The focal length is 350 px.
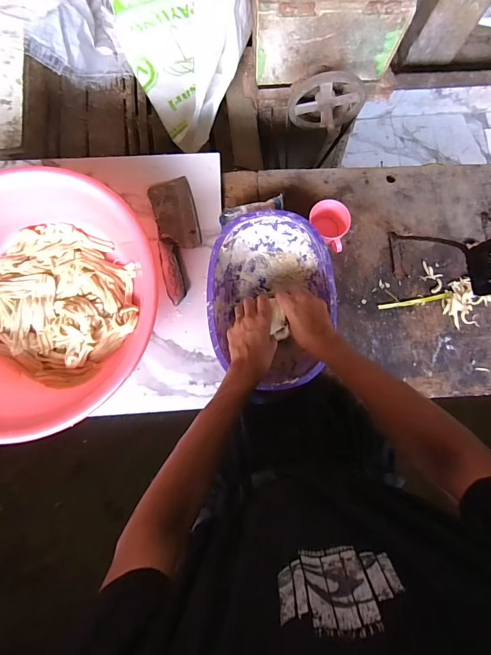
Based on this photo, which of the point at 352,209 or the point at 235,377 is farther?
the point at 352,209

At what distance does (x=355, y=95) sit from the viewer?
81.7 cm

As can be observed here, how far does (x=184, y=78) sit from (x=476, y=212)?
86.7 cm

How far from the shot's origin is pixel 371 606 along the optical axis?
0.250 meters

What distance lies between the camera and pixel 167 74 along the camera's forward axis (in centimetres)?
95.4

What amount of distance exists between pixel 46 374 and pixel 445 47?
207.9 cm

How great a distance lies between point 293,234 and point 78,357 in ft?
1.428

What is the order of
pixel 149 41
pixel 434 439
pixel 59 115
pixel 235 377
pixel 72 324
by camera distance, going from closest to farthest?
pixel 434 439 < pixel 235 377 < pixel 72 324 < pixel 149 41 < pixel 59 115

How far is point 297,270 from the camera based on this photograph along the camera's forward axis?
666mm

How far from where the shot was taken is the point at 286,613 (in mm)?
258

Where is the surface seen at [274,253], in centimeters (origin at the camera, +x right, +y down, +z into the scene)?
(5.9, -15.1, 67.8)

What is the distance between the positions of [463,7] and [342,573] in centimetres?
200.7

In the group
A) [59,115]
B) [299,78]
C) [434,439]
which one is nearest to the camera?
[434,439]

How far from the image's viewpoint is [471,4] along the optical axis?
1.235 m

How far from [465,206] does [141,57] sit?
3.162 feet

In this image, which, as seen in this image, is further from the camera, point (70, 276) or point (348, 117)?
point (348, 117)

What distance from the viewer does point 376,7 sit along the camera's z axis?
2.145ft

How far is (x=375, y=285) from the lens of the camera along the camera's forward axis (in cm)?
67.0

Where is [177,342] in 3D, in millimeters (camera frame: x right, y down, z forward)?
(-121, 19, 666)

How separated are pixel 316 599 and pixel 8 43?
1405 millimetres

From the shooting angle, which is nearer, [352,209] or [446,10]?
[352,209]

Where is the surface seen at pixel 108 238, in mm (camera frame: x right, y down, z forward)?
(-255, -173, 670)

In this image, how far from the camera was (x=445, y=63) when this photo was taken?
153.2cm
